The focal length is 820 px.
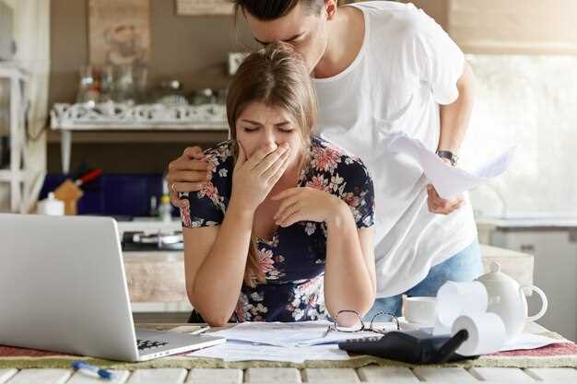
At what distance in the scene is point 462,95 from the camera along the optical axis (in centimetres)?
203

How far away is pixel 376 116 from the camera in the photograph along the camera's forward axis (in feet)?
6.33

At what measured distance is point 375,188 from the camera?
1937 millimetres

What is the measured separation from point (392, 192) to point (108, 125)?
112 inches

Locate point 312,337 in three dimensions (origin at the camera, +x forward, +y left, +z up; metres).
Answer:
(1.38, -0.04, -0.25)

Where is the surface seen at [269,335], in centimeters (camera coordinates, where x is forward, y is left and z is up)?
(140, 3, -25)

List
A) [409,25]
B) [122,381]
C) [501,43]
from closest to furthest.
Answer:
[122,381] < [409,25] < [501,43]

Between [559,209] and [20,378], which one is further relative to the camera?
[559,209]

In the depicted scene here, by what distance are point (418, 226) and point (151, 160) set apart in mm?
3015

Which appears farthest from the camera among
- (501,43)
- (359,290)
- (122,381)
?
(501,43)

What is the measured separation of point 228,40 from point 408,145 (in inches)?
122

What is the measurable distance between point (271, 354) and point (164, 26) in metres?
3.72

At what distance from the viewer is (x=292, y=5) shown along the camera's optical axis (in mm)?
1628

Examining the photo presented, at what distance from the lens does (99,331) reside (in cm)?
120

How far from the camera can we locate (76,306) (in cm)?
121

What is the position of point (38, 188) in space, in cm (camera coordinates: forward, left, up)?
(457, 140, 2)

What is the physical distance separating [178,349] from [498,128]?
379 cm

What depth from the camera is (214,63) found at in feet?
15.5

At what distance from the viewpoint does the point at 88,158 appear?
474cm

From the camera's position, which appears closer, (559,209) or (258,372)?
(258,372)

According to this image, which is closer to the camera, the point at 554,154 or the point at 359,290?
the point at 359,290

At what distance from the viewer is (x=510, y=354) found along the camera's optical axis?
1.29m

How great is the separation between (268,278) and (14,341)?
0.57m
